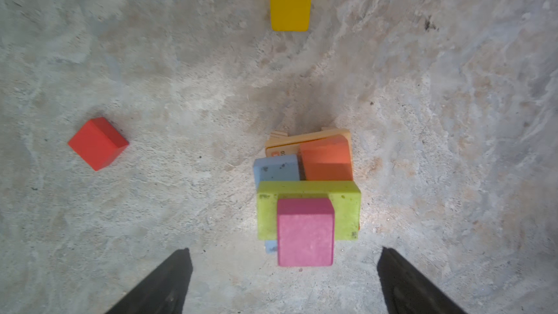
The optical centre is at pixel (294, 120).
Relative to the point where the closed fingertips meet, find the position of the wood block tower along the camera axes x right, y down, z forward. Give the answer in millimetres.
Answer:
(14, -20, 33)
